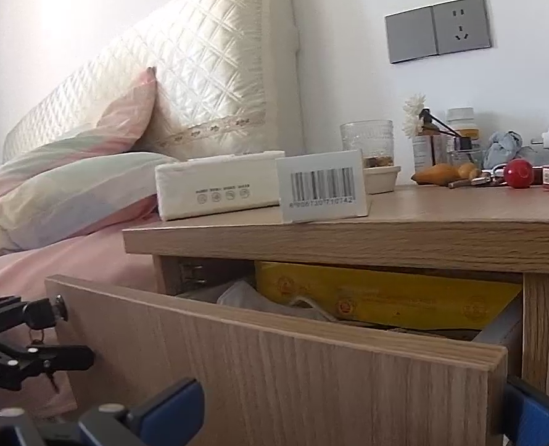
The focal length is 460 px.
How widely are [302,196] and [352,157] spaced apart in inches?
1.44

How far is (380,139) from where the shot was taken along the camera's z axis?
0.616 m

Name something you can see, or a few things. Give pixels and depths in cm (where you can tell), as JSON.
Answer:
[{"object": "red ball", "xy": [517, 174], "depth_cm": 38.7}, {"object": "pale bag", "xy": [245, 295]}, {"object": "yellow box", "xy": [387, 295], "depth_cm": 36.1}, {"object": "glass", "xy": [367, 137]}]

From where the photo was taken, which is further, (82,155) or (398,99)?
(82,155)

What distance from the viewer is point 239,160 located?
1.525ft

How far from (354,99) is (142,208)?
390 mm

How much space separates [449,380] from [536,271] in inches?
4.13

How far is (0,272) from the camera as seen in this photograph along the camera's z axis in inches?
18.32

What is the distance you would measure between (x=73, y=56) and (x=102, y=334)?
5.038 feet

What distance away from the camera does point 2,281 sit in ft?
1.500

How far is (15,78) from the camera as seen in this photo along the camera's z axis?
207.8 cm

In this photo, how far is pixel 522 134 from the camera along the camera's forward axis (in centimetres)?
57.2

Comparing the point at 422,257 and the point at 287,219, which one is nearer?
the point at 422,257

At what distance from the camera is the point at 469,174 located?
51.7 centimetres

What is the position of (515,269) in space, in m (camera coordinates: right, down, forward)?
(0.109, 0.020, 0.188)

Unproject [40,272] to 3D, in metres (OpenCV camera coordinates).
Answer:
(-0.278, 0.050, 0.489)

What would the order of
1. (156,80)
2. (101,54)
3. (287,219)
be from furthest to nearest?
(101,54)
(156,80)
(287,219)

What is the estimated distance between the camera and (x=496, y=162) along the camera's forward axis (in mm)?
524
